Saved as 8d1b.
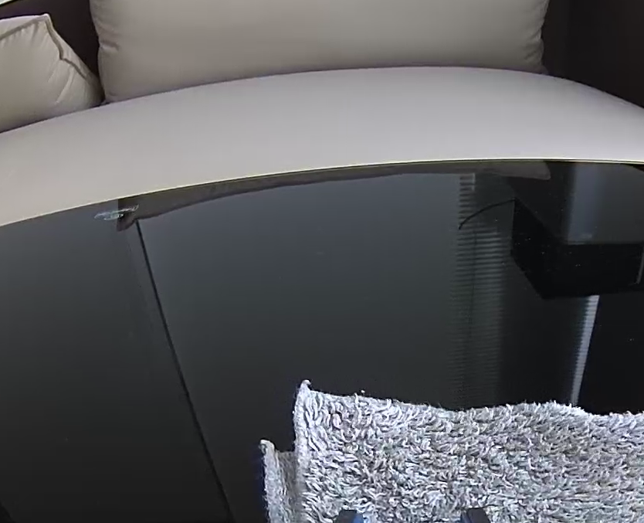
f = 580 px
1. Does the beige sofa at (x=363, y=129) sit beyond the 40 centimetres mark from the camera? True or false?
true
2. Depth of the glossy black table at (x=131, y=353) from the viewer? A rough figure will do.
Roughly 27 centimetres from the viewpoint.
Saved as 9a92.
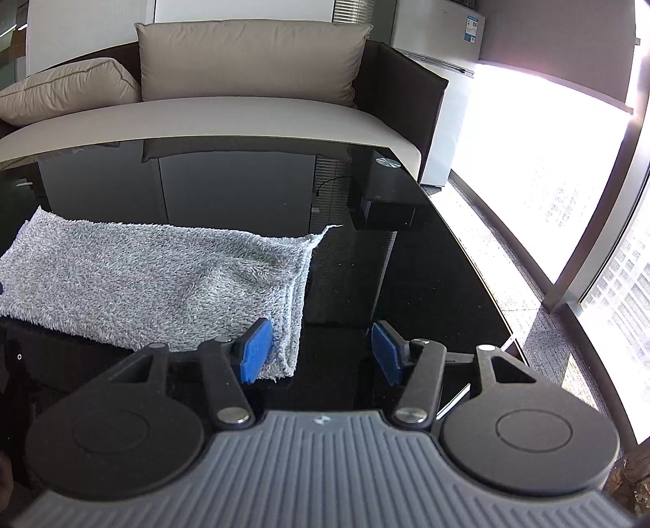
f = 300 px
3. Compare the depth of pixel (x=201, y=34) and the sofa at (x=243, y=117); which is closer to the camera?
It's the sofa at (x=243, y=117).
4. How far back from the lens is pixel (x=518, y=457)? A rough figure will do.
I'd say 4 centimetres.
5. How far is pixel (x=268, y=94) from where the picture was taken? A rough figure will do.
I'd say 103 centimetres.
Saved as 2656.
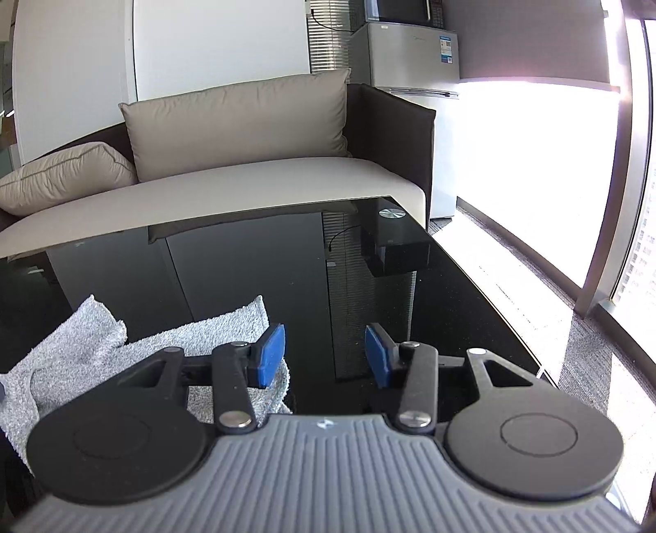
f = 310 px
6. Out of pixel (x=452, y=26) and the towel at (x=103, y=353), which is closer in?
That would be the towel at (x=103, y=353).
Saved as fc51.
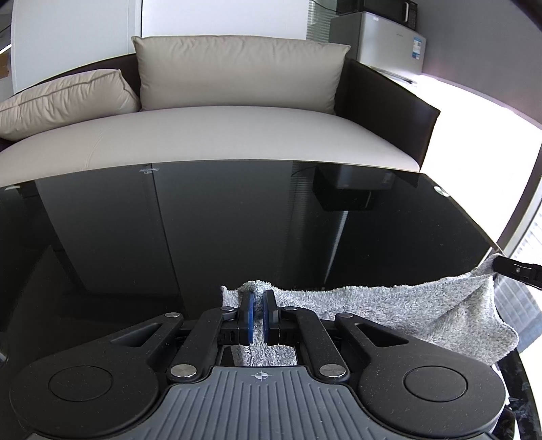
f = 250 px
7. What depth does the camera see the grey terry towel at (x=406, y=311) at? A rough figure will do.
I'd estimate 20 centimetres.
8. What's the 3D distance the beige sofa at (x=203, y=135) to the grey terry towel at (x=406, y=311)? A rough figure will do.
Approximately 63 centimetres.
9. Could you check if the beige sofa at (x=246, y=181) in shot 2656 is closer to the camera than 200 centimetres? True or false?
true
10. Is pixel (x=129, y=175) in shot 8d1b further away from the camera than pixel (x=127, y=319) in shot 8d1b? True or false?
true
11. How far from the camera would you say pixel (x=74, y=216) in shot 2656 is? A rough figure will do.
Looks like 74 centimetres.
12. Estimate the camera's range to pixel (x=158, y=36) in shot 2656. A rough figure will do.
Somewhere near 106 centimetres.
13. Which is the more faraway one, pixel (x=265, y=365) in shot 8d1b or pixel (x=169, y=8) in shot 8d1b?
Pixel (x=169, y=8) in shot 8d1b, I'd say.
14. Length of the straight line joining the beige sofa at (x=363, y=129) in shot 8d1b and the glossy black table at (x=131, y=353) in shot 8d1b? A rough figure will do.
roughly 47 centimetres
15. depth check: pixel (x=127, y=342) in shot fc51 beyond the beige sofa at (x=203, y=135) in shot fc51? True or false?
false
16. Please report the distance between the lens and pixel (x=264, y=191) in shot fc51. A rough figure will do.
Pixel (x=264, y=191) in shot fc51 sits about 36 centimetres away.
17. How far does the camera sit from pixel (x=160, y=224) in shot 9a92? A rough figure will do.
24 centimetres, roughly.
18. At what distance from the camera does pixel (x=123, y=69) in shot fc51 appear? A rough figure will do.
Its depth is about 89 centimetres.
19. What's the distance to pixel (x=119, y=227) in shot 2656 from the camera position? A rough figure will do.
It's about 57 centimetres away.
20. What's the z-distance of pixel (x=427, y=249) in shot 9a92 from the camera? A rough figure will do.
26 centimetres.
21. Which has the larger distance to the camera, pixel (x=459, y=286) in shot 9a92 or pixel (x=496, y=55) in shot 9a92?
That would be pixel (x=496, y=55) in shot 9a92.
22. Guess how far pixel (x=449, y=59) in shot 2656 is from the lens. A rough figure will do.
Close to 115 centimetres.
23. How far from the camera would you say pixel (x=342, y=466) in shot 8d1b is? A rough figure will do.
19 centimetres.
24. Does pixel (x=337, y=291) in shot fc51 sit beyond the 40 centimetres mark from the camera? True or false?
false
